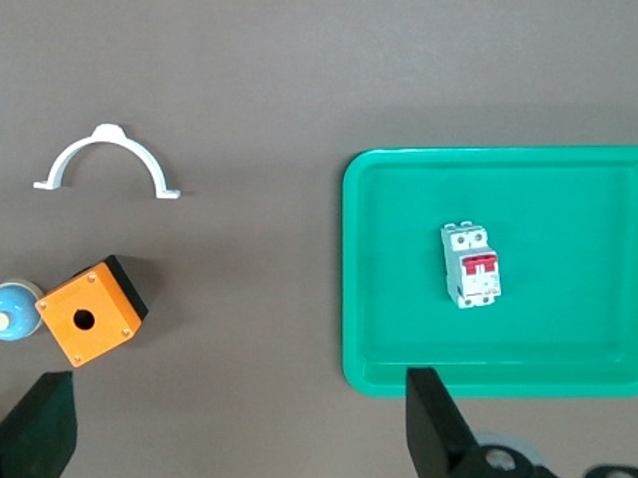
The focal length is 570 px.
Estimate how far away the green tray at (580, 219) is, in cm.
60.2
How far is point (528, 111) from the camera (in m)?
0.576
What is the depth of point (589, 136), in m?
0.577
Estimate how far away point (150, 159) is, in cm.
58.4
